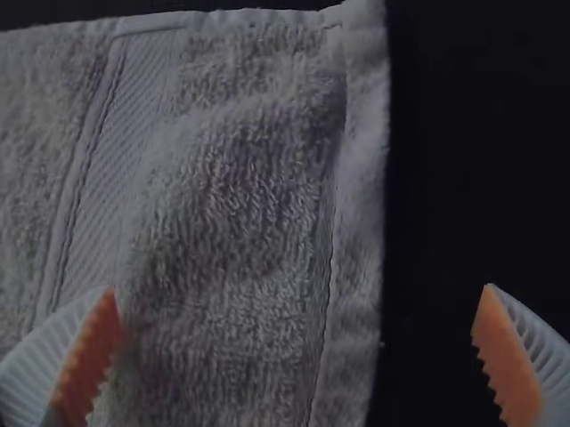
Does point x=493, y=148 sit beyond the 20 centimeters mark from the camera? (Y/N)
N

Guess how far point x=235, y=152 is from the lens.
about 12.8 centimeters

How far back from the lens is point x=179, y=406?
about 10.8 centimeters

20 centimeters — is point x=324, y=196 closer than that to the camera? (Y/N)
Y

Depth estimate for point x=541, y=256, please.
about 12.4 centimeters

